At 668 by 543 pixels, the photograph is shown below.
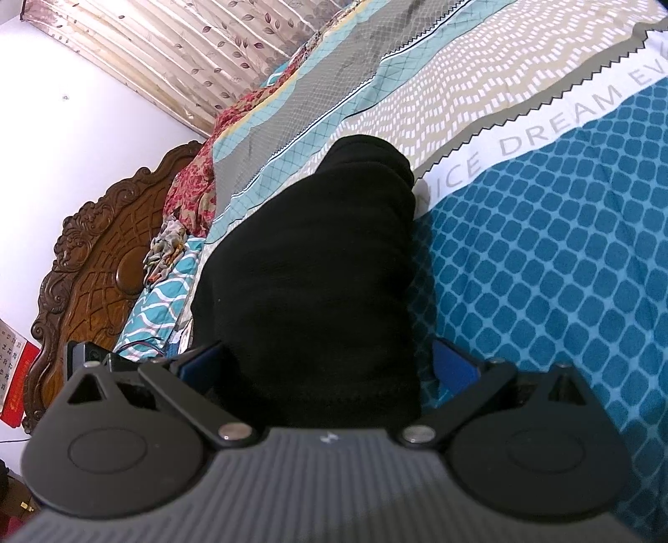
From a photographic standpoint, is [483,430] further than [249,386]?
No

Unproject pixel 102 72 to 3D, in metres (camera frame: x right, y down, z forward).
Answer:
(-1.331, -1.131, 1.173)

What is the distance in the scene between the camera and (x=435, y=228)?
0.182 metres

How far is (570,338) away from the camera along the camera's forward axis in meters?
0.086

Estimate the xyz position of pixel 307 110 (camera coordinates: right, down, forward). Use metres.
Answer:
(-0.048, -0.332, 0.605)

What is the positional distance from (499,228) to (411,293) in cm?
6.2

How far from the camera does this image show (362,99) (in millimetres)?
470

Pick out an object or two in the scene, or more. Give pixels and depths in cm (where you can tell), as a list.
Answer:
- red calendar (15,376)
- carved wooden headboard (96,267): 99.5 cm

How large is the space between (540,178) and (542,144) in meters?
0.029

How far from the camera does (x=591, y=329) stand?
8.1 centimetres

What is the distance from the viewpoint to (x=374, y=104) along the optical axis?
457mm

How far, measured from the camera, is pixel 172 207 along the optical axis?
113.7 centimetres

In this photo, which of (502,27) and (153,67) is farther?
(153,67)

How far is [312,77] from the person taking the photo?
0.651 metres

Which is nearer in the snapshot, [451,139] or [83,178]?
[451,139]

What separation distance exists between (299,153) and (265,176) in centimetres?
12.5

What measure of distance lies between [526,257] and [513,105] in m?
0.131

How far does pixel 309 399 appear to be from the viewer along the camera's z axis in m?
0.107
